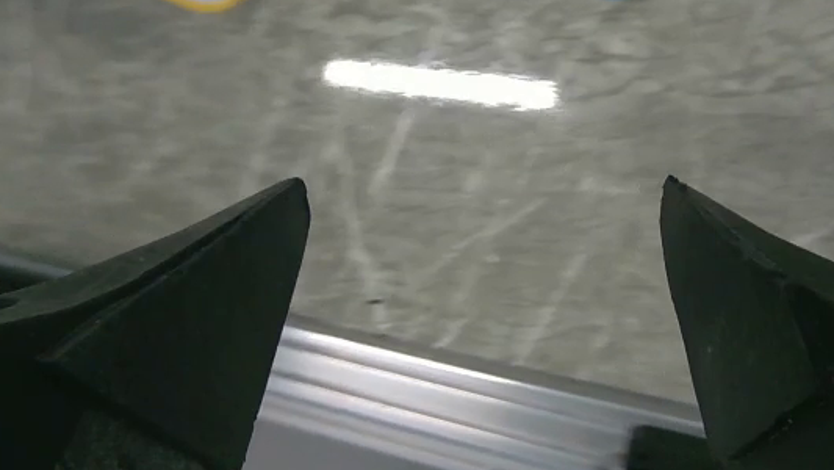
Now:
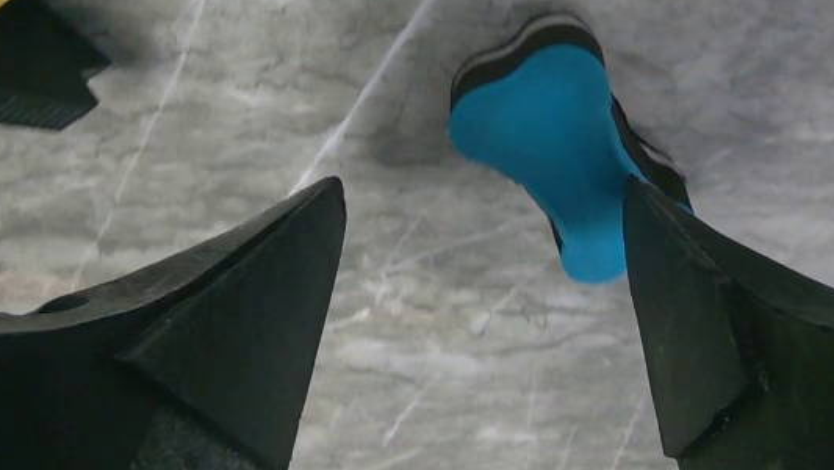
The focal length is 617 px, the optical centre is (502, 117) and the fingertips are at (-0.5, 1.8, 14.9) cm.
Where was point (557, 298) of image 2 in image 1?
[613, 47]
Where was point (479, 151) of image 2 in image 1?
out of view
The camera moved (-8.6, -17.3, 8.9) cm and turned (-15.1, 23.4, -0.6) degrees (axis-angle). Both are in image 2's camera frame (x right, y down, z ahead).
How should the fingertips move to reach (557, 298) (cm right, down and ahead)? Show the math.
Match in image 1: (613, 47)
Lens distortion: small
Without the rotation = (613, 47) rotated by (15.1, -23.4, 0.6) degrees = (356, -131)
Shift in y = -131 - 298 = -429 px
Pixels from centre = -131 - 117 = -248 px
Depth = (focal length * move down - pixels from centre * move ahead) / shift = (617 * (-17.3) - (-248) * 8.9) / (-429) = (-10674.1 - (-2207.2)) / (-429) = -8466.9 / (-429) = 19.7 cm
Right of the camera = (x - centre x) * depth / focal length = (557 - 502) * 19.7 / 617 = 1.8 cm
Down from the camera = (y - centre y) * depth / focal length = (298 - 117) * 19.7 / 617 = 5.8 cm
Offset = (right, down, depth) - fingertips = (1.8, 5.8, 19.7) - (-0.5, 1.8, 14.9) = (2.3, 4.0, 4.8) cm
Would the fingertips close on that exact spot? no
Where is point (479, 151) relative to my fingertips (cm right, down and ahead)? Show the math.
Match in image 1: out of view, so can't triangulate
Depth by eye ≈ 14.0 cm
Right of the camera = (x - centre x) * depth / focal length = (479 - 502) * 14.0 / 617 = -0.5 cm
Down from the camera = (y - centre y) * depth / focal length = (151 - 117) * 14.0 / 617 = 0.8 cm
Offset = (right, down, depth) - fingertips = (-0.5, 0.8, 14.0) - (-0.5, 1.8, 14.9) = (0.0, -1.0, -0.9) cm
Would the fingertips close on that exact spot? maybe
